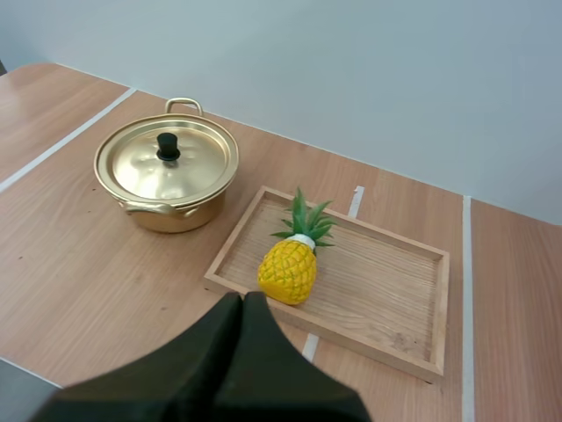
Order the lid near (200, 160) and the surface at (5, 120) by distance to the camera: which is closest?
[A] the surface at (5, 120) [B] the lid near (200, 160)
Answer: B
Give an estimate of the distance between the pot near (173, 217) and the lid near (200, 160).
[A] 2.7 centimeters [B] 4.8 centimeters [C] 8.5 centimeters
Answer: C
How much distance separates the camera from the surface at (302, 366)?
[A] 1.5 centimeters [B] 2.5 centimeters [C] 6.8 centimeters [D] 4.1 centimeters
Answer: C
Guess how far the tray near (378, 281) is from the lens.
[A] 83.7 centimeters [B] 40.9 centimeters
Answer: B
